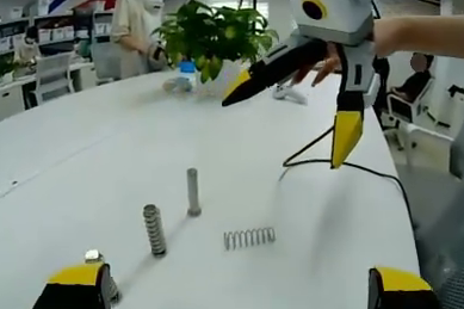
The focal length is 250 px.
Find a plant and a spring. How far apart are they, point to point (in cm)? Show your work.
Plant: pixel (204, 35), depth ~ 68.0 cm
Spring: pixel (235, 239), depth ~ 25.5 cm
Difference across the image ~ 45.1 cm
Depth difference = 68.0 - 25.5 = 42.5 cm
Straight-line distance = sqrt(difference across the image**2 + depth difference**2) = sqrt(45.1**2 + 42.5**2) = 62.0 cm
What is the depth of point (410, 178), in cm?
90.5
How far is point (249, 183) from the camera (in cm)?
35.9
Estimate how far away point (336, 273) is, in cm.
21.3
